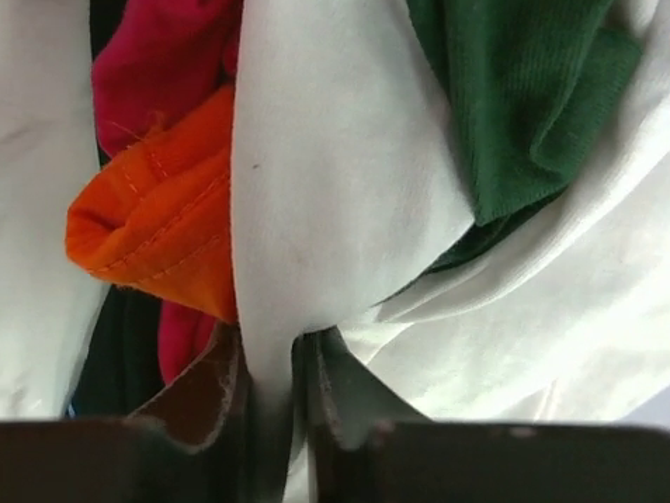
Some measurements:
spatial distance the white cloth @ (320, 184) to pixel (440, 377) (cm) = 9
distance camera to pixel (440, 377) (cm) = 17
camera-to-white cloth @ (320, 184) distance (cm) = 10
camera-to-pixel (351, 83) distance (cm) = 10
